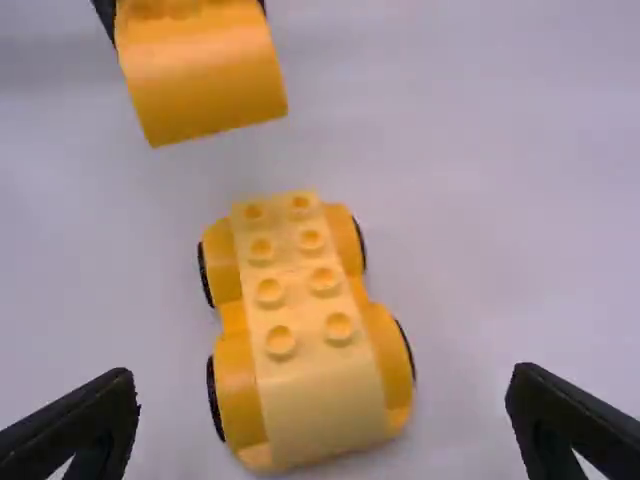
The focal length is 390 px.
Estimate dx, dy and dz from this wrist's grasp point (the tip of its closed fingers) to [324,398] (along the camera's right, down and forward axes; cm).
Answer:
(0.0, 0.5, 0.8)

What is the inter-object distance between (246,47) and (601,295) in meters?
0.168

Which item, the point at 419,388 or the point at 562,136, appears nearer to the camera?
the point at 419,388

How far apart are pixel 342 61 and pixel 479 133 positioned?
12.2cm

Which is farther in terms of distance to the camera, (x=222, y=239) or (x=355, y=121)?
(x=355, y=121)

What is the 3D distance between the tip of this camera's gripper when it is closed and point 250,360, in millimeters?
25

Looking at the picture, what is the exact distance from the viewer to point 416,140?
0.232 m

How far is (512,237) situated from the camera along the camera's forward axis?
0.183 m

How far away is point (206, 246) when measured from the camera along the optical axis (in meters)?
0.139

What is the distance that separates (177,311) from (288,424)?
0.253 feet

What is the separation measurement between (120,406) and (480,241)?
15.6cm

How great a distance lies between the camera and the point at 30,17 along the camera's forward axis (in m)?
0.351

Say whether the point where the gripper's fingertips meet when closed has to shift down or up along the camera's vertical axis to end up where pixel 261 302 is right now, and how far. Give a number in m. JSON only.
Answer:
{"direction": "up", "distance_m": 0.018}

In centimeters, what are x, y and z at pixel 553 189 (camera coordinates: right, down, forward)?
(12.2, -2.9, 20.5)

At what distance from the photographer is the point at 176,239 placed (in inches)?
7.16

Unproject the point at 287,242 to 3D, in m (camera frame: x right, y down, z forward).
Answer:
(-0.011, -0.001, 0.130)

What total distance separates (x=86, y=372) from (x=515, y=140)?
24.6cm

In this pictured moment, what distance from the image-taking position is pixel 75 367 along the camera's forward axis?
0.142 meters

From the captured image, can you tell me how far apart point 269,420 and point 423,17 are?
0.371 meters

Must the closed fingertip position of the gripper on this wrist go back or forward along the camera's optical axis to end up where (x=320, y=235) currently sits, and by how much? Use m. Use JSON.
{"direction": "forward", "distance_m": 0.036}

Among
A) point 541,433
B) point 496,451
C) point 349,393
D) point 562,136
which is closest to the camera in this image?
point 541,433

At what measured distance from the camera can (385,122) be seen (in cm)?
24.4

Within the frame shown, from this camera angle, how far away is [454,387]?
13.8 cm

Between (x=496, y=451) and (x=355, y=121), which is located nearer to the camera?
(x=496, y=451)

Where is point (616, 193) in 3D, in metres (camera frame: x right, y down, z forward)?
(0.154, -0.027, 0.203)

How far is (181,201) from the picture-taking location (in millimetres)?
198

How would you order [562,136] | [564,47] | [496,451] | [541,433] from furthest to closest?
[564,47]
[562,136]
[496,451]
[541,433]
